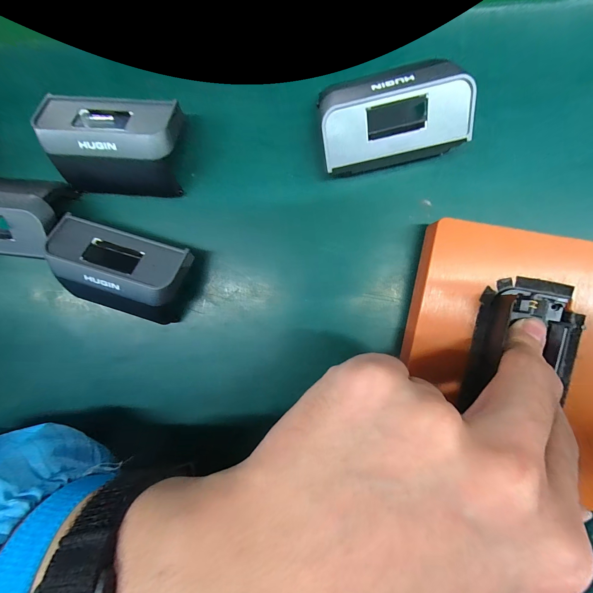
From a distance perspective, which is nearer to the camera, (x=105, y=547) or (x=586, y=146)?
(x=105, y=547)

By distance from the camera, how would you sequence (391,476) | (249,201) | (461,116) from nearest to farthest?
(391,476), (461,116), (249,201)

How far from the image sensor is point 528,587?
0.218 ft

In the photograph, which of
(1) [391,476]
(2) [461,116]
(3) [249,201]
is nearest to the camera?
(1) [391,476]

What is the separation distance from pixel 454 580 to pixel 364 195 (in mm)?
163

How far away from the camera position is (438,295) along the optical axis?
5.56 inches

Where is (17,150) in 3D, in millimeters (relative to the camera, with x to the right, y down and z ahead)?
(-178, -93, 168)

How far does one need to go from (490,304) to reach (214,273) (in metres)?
0.158

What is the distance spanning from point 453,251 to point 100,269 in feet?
0.621

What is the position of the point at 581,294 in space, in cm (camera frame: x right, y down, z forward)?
(14.7, -0.1, 13.6)

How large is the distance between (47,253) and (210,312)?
0.092m

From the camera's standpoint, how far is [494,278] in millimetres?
138

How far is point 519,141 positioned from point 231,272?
0.186 metres

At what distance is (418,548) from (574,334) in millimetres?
139

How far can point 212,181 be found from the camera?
0.166 meters

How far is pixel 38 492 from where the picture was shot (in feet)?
0.379

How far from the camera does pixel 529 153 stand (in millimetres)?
153

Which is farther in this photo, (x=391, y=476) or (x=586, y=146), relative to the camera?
(x=586, y=146)

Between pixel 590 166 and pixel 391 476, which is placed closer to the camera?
pixel 391 476

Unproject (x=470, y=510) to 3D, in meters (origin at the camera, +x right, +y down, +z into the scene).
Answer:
(0.045, 0.055, 0.068)

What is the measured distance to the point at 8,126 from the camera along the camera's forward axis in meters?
0.168

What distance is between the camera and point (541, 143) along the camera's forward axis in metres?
0.152

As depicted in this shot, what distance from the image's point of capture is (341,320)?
0.547 ft
